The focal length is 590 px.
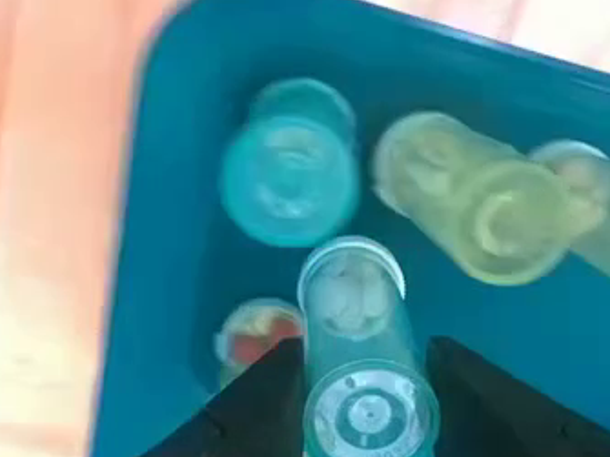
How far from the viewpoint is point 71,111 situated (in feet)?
0.51

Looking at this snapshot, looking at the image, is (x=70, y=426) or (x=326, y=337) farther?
(x=70, y=426)

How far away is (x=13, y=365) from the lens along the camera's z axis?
17.9 centimetres

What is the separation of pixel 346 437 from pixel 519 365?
0.11 m

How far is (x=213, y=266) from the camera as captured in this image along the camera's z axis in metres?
0.17

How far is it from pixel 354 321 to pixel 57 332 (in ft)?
0.36

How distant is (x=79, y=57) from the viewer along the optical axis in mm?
152

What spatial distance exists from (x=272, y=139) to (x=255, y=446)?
0.162 ft

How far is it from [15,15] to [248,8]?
0.296ft

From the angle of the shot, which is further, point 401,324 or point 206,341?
point 206,341

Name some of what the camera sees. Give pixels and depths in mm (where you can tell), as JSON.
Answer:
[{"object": "clear bottle", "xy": [361, 359]}, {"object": "teal bottle", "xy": [286, 159], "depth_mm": 97}]

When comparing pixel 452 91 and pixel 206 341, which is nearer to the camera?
pixel 452 91

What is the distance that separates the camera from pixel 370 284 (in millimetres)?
114

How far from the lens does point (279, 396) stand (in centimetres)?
7.9

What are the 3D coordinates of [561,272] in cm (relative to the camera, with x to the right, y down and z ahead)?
(7.6, 1.3, 17.4)

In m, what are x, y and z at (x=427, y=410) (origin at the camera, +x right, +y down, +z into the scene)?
(0.019, 0.029, 0.091)

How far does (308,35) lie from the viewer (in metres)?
0.15

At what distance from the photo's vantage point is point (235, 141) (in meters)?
0.10
